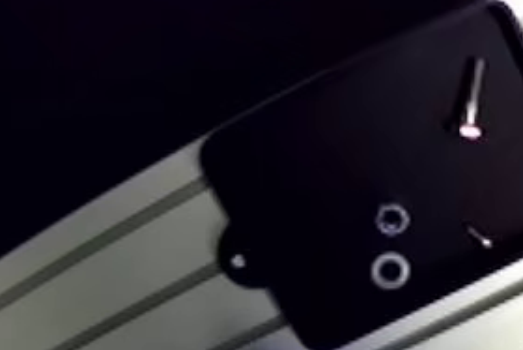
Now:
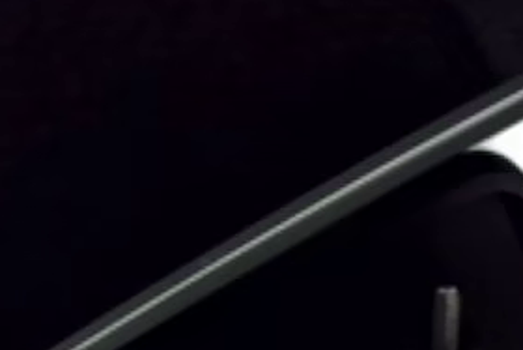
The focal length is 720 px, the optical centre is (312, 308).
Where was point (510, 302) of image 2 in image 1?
[499, 63]
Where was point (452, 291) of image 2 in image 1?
[481, 60]
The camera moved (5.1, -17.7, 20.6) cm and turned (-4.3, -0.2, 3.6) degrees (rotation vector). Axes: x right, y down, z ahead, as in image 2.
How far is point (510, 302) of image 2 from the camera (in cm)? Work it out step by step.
Same point in image 1: (499, 63)
Lens distortion: too large to triangulate
Depth ≈ 17.2 cm
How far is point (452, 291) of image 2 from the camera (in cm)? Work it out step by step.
Same point in image 1: (481, 60)
Lens distortion: too large to triangulate
Depth ≈ 16.9 cm
